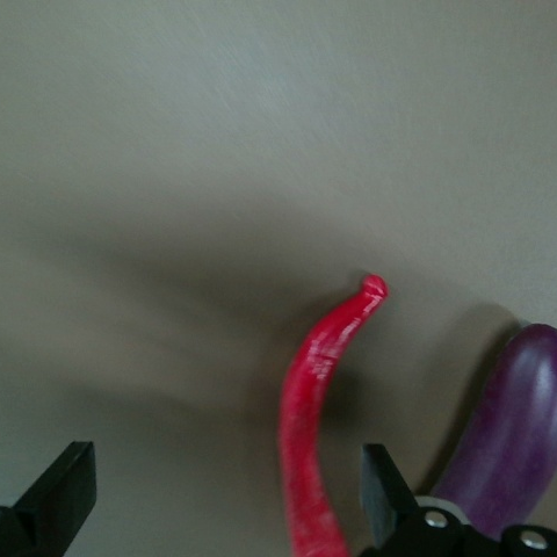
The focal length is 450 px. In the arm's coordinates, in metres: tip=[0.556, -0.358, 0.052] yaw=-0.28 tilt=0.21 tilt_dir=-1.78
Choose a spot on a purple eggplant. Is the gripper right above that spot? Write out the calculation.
Purple eggplant: pixel (498, 475)
Going straight down, the gripper lands at: (234, 375)
Error right in the picture ≈ 0.118 m
Error up in the picture ≈ -0.037 m
Picture right, in the arm's axes = (cos(yaw), sin(yaw)) = (cos(-0.28), sin(-0.28)) = (0.961, -0.276)
Picture up, in the arm's axes = (-sin(yaw), cos(yaw)) = (0.276, 0.961)
Move = error right × picture right + error up × picture up = 0.118 × (0.961, -0.276) + (-0.037) × (0.276, 0.961) = (0.103, -0.068) m
New position = tip + move = (0.556, -0.358) + (0.103, -0.068) = (0.659, -0.426) m
Distance to move = √(0.103² + (-0.068)²) = 0.123 m
Lined up (within 0.02 m)? 0.123 ≥ 0.02, so no
